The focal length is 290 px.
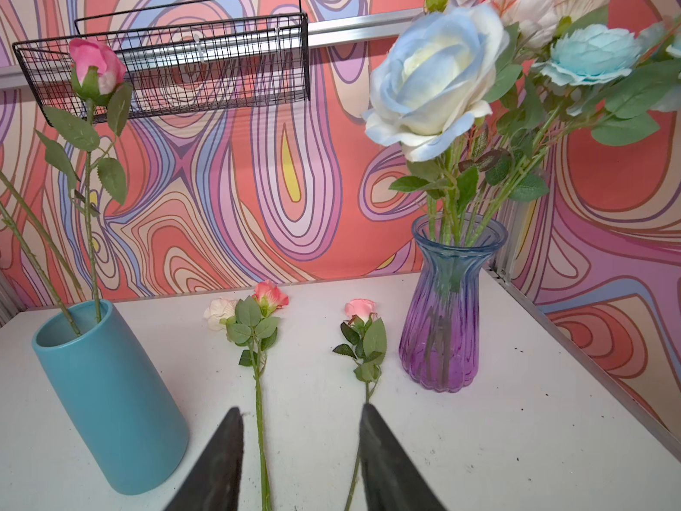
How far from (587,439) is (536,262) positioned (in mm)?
338

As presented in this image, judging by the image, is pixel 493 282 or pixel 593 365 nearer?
pixel 593 365

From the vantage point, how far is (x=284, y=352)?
1.632 feet

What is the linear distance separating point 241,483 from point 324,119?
564mm

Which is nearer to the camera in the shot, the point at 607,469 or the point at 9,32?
the point at 607,469

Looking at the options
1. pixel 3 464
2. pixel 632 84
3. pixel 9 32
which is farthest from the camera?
pixel 9 32

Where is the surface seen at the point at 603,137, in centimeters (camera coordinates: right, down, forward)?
(24.8, -10.6, 32.4)

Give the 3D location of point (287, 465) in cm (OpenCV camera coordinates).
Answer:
(-6.8, 24.3, 35.1)

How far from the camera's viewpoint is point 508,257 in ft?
2.364

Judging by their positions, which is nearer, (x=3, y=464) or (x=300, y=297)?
(x=3, y=464)

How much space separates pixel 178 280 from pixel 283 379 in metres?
0.398

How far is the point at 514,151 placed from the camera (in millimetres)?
354

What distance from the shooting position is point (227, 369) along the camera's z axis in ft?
1.535

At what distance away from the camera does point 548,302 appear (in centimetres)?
63.3

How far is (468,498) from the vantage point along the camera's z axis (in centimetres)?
33.5

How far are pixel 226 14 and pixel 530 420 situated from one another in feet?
2.398

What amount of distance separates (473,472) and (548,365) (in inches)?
8.43

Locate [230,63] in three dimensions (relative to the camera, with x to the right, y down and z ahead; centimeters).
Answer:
(-20.2, -32.6, 50.1)

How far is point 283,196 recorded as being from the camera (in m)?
0.621

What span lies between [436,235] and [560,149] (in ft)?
1.174

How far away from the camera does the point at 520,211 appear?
2.199 feet

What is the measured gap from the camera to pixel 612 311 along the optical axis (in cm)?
51.3

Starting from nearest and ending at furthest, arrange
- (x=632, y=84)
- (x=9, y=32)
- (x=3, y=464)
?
(x=632, y=84), (x=3, y=464), (x=9, y=32)
